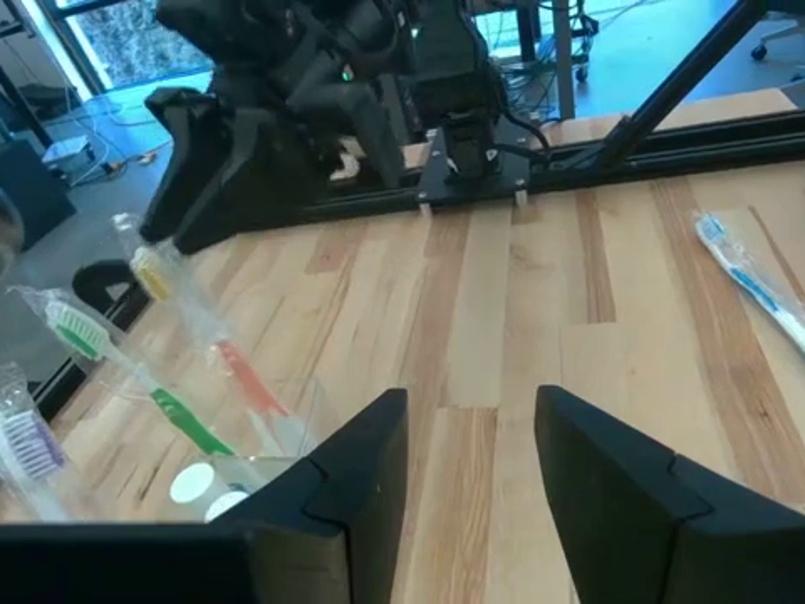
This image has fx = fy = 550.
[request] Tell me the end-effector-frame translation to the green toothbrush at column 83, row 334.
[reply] left 16.8 centimeters, then down 4.1 centimeters, then forward 13.1 centimeters
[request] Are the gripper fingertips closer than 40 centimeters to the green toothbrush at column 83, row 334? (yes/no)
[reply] yes
